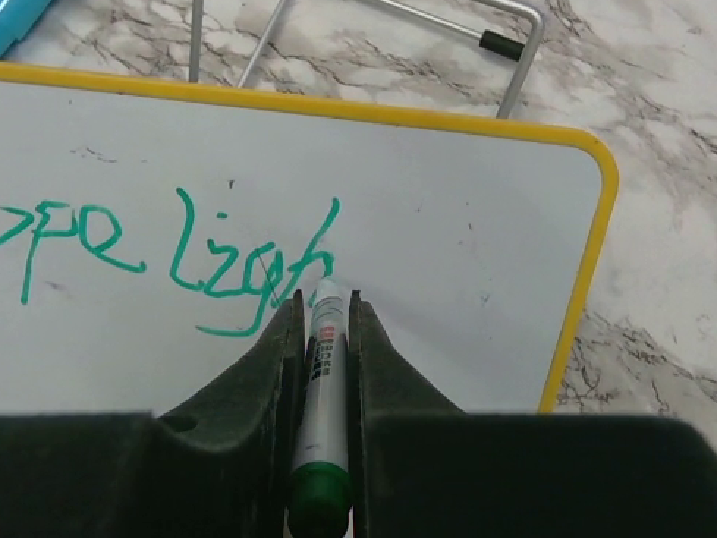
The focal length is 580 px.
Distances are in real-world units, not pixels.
Find the distance between the spot at (x=554, y=194) and the spot at (x=151, y=332).
163 mm
Find which of the spot at (x=662, y=144) and the spot at (x=554, y=194) lies farther from the camera.
the spot at (x=662, y=144)
Guess how far the spot at (x=84, y=233) is from the lens.
214 mm
Estimate the distance between the camera and the spot at (x=142, y=151).
206 mm
In this picture, how far from the camera is the spot at (x=236, y=176)?
211 mm
I want to know how far the spot at (x=412, y=138) is from the spot at (x=142, y=151).
98 mm
